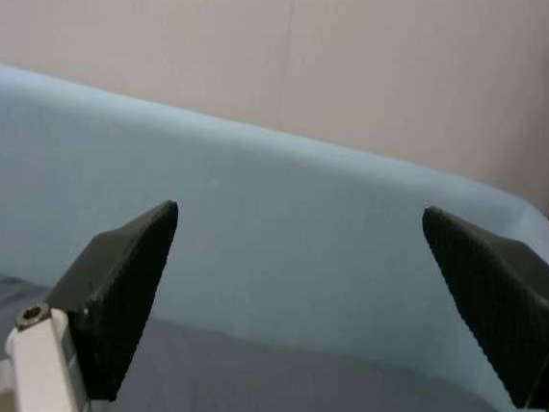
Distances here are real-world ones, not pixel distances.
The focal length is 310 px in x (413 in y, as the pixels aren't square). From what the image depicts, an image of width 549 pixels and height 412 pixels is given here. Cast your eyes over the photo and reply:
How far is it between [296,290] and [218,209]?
0.457ft

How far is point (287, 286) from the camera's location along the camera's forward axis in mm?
443

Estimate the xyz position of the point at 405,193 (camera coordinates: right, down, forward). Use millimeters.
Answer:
(173, -13, 412)

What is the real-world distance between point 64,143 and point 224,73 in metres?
0.244

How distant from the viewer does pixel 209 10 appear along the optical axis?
0.506m

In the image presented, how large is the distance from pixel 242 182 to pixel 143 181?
5.06 inches

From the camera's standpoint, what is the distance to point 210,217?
417 mm

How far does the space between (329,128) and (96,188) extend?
35.1cm

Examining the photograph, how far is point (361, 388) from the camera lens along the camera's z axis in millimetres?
448

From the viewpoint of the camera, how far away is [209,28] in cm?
50.8

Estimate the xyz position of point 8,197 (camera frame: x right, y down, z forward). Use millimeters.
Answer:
(-364, -8, 424)

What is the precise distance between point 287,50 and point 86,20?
1.067ft

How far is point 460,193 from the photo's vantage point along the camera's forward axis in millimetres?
420

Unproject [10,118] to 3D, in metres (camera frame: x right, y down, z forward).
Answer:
(-0.337, -0.083, 0.397)

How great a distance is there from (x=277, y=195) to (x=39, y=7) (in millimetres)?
457

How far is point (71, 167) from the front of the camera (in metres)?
0.406

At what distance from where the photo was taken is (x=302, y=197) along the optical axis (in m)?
0.411

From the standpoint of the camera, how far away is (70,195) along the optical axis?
1.363 ft
